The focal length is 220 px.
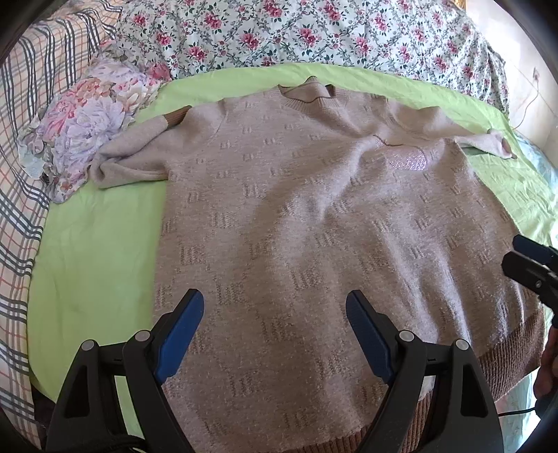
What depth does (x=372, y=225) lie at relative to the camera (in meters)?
0.20

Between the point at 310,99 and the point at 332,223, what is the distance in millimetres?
273

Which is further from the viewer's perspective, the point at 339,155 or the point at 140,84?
the point at 140,84

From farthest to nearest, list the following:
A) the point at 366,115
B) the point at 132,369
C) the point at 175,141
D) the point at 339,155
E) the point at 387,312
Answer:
the point at 366,115, the point at 175,141, the point at 339,155, the point at 387,312, the point at 132,369

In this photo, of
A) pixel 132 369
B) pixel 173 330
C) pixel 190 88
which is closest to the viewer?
pixel 132 369

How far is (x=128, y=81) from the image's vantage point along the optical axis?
0.35 m

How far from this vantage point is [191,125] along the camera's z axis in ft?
1.05

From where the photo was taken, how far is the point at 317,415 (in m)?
0.11

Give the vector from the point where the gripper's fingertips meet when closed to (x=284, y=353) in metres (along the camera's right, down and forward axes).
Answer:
(0.007, 0.049, 0.007)

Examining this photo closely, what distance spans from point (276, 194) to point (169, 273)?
0.14 m

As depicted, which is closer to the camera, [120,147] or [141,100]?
[120,147]

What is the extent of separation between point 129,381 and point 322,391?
0.407 feet

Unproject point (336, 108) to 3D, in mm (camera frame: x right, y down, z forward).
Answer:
(106, -223, 321)

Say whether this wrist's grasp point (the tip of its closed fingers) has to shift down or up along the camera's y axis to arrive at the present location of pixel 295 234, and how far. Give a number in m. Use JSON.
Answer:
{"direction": "up", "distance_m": 0.036}

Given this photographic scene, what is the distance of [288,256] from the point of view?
0.18 metres

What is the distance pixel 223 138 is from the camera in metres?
0.30

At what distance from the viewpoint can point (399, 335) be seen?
0.226 feet

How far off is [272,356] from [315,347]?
0.03 meters

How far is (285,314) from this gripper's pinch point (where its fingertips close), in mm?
34

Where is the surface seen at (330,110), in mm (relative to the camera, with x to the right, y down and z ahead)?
(95, -213, 317)

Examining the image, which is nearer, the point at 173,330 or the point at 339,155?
the point at 173,330

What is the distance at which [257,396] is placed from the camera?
0.12 metres

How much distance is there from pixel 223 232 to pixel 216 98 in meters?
0.35

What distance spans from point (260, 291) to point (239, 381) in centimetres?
7.3

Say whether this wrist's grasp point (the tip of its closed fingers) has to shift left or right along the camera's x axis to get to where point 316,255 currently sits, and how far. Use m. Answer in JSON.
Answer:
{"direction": "right", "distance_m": 0.036}

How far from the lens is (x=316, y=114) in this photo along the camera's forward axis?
1.080 feet

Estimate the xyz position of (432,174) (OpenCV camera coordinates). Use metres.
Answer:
(0.236, -0.091, 0.250)
